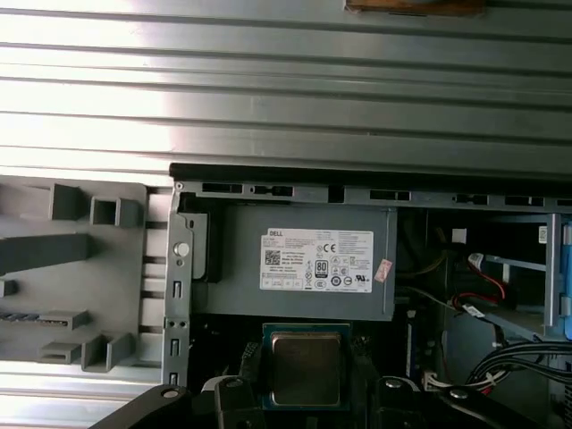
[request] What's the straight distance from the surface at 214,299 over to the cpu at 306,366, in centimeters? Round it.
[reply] About 11 centimeters apart.
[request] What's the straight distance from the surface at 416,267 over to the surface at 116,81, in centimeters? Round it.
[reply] About 40 centimeters apart.
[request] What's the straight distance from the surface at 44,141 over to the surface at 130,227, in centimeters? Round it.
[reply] About 15 centimeters apart.
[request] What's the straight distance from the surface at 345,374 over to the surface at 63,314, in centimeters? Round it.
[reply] About 36 centimeters apart.
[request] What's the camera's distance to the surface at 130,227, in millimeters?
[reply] Roughly 399 millimeters.
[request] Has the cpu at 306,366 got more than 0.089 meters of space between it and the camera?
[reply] Yes
